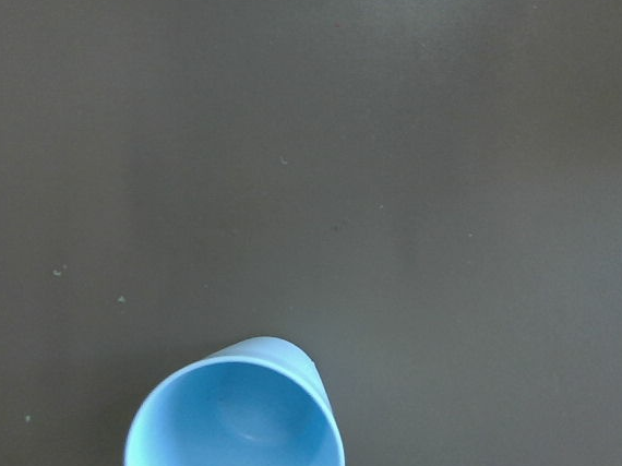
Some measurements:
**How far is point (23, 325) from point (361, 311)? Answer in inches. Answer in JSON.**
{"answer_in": 6.9}

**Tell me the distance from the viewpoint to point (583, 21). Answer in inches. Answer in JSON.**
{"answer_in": 9.8}

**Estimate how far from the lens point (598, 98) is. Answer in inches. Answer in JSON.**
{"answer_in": 9.8}

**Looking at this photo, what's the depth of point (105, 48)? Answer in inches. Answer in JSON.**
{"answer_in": 10.3}

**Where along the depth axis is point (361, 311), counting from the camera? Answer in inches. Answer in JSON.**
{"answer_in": 10.1}

